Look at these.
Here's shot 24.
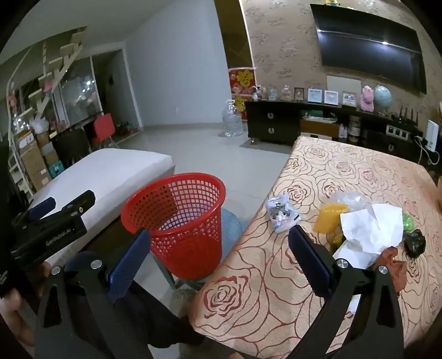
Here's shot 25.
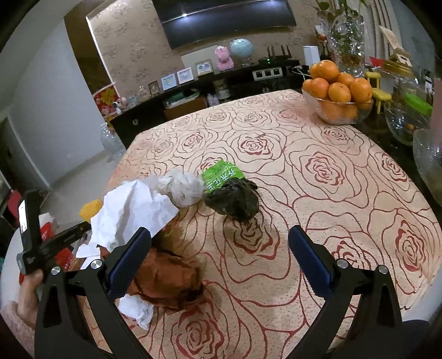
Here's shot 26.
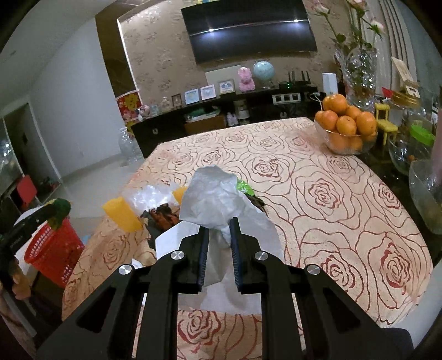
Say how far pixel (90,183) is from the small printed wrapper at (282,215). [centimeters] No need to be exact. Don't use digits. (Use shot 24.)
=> Sixty-four centimetres
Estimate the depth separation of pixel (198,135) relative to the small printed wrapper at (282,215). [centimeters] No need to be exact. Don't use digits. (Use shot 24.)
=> One hundred ninety-two centimetres
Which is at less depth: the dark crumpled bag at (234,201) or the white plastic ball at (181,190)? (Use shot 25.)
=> The dark crumpled bag
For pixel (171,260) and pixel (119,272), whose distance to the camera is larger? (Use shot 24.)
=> Pixel (171,260)
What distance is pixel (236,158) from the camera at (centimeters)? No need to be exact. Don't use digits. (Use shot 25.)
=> Thirty-one centimetres
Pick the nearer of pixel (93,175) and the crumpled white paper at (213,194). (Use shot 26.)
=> The crumpled white paper at (213,194)
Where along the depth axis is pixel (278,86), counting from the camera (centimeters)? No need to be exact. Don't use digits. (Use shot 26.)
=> One hundred twenty-one centimetres
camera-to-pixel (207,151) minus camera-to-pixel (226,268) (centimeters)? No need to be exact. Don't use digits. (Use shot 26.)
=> Forty centimetres
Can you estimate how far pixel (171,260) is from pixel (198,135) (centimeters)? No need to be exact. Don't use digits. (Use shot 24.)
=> Two hundred eight centimetres
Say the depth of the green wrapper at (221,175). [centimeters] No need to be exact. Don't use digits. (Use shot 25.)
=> Twenty-five centimetres
